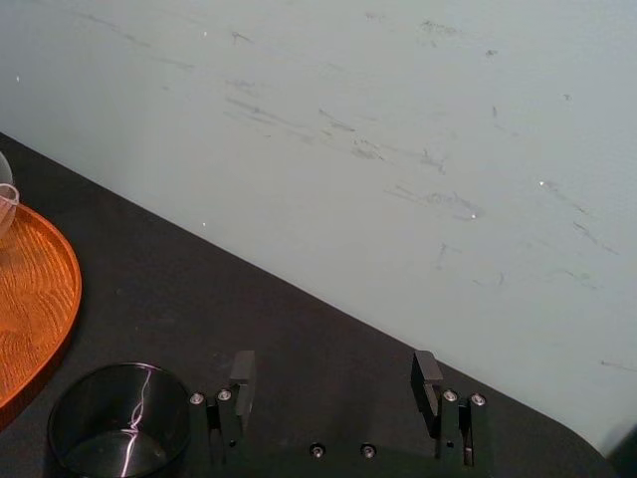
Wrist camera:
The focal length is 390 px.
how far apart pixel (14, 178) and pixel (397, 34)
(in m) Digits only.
0.431

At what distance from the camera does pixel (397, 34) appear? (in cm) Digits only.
33.5

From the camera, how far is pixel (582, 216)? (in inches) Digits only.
13.3

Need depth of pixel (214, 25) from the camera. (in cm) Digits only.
37.9

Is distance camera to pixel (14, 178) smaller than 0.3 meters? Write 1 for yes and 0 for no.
0

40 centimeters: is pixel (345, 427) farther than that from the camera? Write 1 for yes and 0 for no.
0

